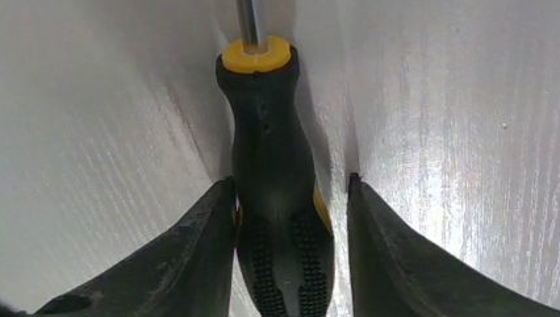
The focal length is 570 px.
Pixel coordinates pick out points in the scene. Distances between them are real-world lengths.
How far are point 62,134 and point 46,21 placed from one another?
3.1 centimetres

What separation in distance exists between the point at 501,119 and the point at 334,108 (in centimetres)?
4.2

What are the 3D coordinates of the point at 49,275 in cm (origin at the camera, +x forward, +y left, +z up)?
(17.6, 7.0, -3.5)

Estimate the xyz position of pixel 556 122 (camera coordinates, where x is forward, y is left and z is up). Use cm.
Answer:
(13.9, -6.9, 0.9)

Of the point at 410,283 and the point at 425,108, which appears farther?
the point at 425,108

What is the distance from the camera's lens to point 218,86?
5.17 inches

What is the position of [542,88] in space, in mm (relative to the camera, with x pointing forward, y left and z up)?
(132, -62, 17)

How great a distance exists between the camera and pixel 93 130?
0.140 meters

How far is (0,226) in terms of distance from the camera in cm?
16.2

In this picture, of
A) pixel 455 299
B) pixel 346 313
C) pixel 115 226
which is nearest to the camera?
pixel 455 299

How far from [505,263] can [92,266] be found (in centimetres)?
12.5

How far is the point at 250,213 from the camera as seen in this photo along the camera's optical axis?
0.137 m

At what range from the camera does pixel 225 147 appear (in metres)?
0.144

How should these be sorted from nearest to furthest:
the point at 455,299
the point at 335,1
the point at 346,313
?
the point at 455,299, the point at 335,1, the point at 346,313

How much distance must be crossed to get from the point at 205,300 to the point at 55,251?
0.281 feet

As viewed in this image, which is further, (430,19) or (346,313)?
(346,313)

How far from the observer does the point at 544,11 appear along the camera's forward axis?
119mm

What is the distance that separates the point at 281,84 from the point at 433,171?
54mm

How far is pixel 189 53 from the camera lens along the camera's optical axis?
12.6 centimetres

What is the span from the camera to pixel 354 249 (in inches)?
5.13

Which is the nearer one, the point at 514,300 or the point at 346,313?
the point at 514,300

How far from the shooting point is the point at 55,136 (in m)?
0.141

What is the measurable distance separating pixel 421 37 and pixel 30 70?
0.288 ft
